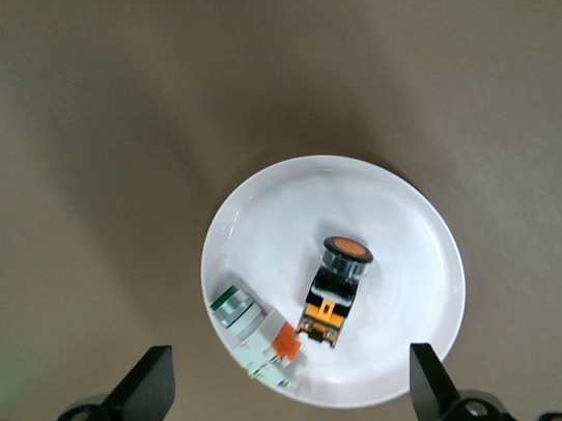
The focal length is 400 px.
the switch seen at <336, 290> L-R distance from jaws ... Right 2.3 centimeters.
vertical error from the gripper axis to the plate seen at <409, 255>, wrist view ... Up 1.3 centimeters.
the switch seen at <336, 290> approach depth from the gripper tips ... 8.9 centimeters.
lateral correction for the plate seen at <409, 255> ... Right.
